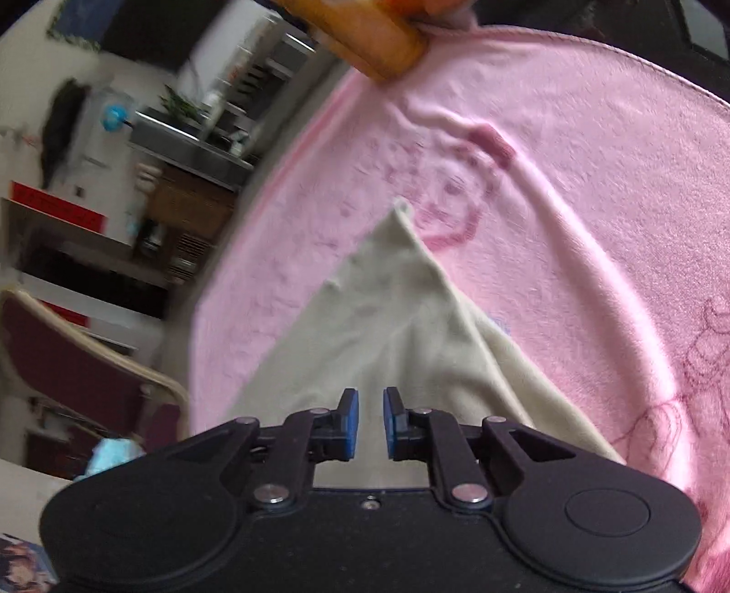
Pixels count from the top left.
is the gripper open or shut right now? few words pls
Slightly open
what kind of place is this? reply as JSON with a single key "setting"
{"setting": "indoor room"}
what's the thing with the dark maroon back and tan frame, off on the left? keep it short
A chair
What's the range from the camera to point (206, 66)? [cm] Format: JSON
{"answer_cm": 146.8}
